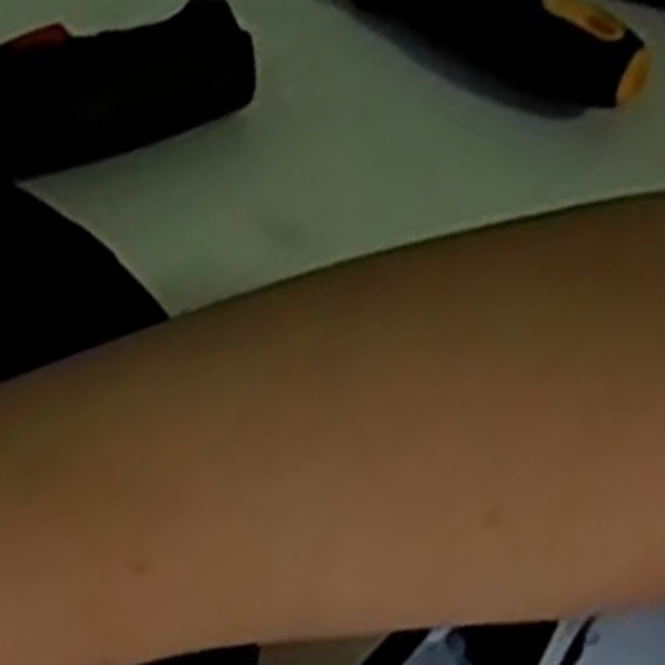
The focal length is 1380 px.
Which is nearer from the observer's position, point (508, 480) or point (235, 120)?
point (508, 480)

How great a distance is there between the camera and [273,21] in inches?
18.86

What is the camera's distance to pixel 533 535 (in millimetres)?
256

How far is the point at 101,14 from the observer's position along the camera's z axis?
0.486 metres

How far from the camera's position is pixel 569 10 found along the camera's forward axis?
0.442 m

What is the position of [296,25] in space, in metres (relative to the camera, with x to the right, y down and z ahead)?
(-0.012, -0.108, 0.481)

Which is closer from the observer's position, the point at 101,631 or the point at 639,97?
the point at 101,631

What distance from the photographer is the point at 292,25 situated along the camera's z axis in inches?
18.93

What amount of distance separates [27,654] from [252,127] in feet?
0.769

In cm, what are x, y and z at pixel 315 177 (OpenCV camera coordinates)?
(-0.5, -4.9, 43.3)

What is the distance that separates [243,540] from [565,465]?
0.058 m

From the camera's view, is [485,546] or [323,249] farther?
[323,249]

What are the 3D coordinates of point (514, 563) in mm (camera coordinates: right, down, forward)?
(32, 41, 260)

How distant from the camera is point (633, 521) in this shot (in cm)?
26.4

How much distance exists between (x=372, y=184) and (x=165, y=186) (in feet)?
0.215

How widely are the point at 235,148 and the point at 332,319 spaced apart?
183mm

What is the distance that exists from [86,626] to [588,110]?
0.278m

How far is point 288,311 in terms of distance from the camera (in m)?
0.265

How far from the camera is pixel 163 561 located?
9.29 inches

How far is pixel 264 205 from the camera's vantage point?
426mm

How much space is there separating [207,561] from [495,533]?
0.171 ft
